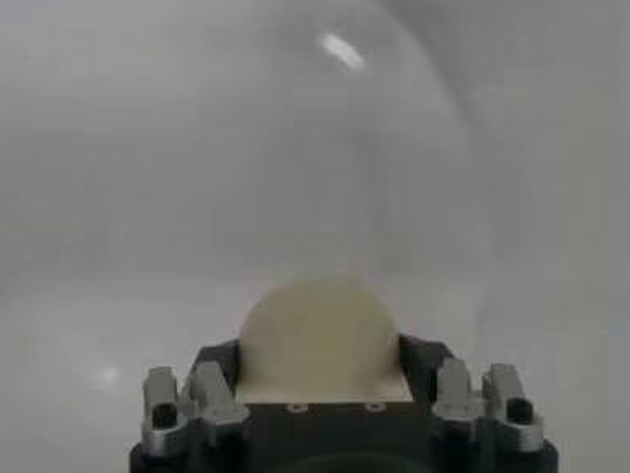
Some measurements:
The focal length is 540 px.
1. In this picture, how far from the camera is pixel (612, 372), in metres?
0.369 m.
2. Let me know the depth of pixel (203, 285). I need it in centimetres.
29.2 cm.
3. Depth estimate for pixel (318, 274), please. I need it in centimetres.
30.6 cm.
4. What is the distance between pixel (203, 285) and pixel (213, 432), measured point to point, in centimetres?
15.1 cm.
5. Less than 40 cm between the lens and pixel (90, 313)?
Yes.
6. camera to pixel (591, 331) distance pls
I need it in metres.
0.363 m.
